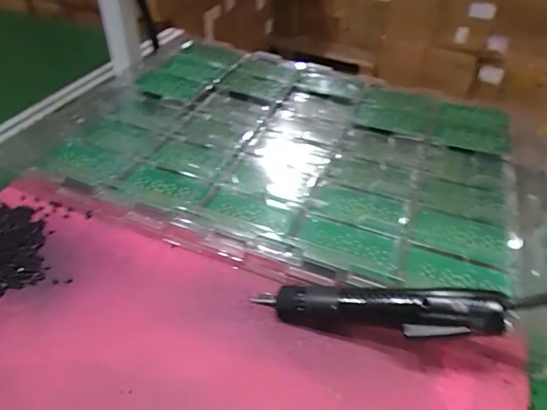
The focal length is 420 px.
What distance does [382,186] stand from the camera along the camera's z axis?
53.9cm

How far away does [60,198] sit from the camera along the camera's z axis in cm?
52.3

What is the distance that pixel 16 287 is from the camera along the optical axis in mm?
431

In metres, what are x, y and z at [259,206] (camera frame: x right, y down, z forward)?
(-0.016, 0.002, 0.501)

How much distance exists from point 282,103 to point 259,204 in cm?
24.3

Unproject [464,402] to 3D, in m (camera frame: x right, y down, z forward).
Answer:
(0.164, 0.171, 0.364)

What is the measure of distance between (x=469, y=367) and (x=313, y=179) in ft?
0.912

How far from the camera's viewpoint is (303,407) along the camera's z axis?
0.358 metres

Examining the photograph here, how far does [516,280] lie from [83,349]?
43.1cm

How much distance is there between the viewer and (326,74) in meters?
0.766

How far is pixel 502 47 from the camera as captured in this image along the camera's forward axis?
2.041 metres

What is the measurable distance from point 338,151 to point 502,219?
22.3 cm

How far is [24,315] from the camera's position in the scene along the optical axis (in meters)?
0.412

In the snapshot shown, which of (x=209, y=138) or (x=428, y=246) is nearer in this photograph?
(x=428, y=246)

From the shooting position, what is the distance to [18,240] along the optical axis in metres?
0.472

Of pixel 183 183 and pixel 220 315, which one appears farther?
pixel 183 183

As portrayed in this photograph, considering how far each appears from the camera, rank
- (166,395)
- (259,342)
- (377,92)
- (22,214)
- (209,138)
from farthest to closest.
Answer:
(377,92), (209,138), (22,214), (259,342), (166,395)

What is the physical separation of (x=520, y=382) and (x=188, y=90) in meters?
0.598

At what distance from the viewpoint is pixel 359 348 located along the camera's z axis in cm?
39.9

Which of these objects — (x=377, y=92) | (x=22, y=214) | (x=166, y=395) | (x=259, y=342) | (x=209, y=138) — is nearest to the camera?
(x=166, y=395)

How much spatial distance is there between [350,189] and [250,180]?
0.129m

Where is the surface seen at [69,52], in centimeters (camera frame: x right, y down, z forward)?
(-55.9, -41.8, 116.1)

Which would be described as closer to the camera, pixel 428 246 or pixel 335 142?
pixel 428 246
